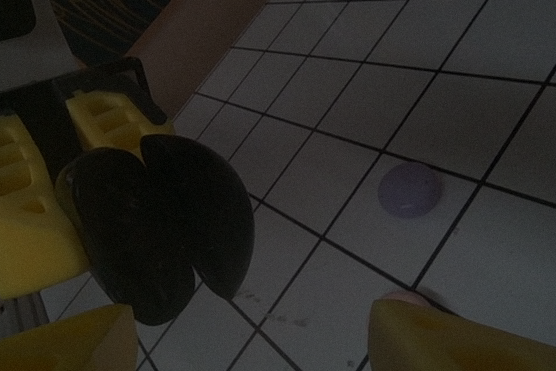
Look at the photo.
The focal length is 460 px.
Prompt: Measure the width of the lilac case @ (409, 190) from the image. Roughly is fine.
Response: 5 cm.

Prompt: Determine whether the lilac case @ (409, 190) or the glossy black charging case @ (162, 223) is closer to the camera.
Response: The glossy black charging case.

